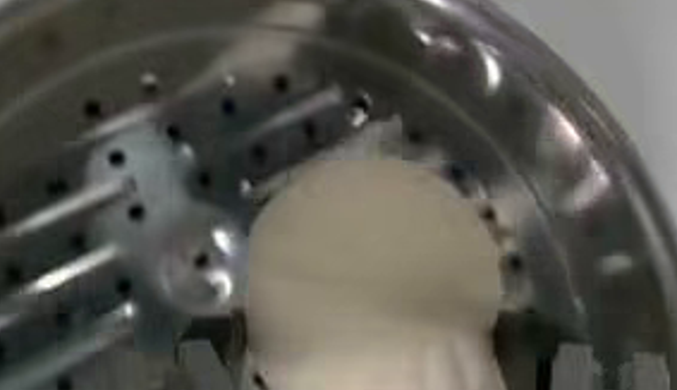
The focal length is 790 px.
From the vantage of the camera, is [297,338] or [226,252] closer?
[297,338]

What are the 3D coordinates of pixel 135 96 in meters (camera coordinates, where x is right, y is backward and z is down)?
(-0.083, -0.314, -0.040)

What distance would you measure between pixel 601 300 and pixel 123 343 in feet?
0.599

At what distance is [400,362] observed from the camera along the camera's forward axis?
0.224 metres

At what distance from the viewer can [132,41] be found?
310mm

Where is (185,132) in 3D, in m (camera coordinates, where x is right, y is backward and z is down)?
(-0.062, -0.315, -0.025)

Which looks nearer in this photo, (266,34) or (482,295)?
(482,295)

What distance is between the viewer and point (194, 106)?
12.53 inches

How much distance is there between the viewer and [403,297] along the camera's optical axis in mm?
229

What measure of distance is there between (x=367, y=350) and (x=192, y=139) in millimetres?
130

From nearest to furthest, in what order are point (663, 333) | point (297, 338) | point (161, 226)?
point (297, 338), point (663, 333), point (161, 226)

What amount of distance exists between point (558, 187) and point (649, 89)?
0.931 feet

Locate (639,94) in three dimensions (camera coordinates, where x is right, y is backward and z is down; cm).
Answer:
(21.1, -54.5, -7.1)

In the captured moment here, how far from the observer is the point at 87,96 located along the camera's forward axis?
12.15 inches

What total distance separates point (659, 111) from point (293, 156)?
1.095ft

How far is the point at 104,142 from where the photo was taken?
30.9 centimetres

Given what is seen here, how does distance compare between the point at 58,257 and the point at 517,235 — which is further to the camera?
the point at 517,235

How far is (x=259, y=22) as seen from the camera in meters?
0.313

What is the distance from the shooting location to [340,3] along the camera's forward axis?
294 mm

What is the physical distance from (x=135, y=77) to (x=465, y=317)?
168mm

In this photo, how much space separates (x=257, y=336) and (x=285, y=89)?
0.421 feet

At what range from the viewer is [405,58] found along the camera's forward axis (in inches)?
12.50

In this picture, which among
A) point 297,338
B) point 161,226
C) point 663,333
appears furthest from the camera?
point 161,226
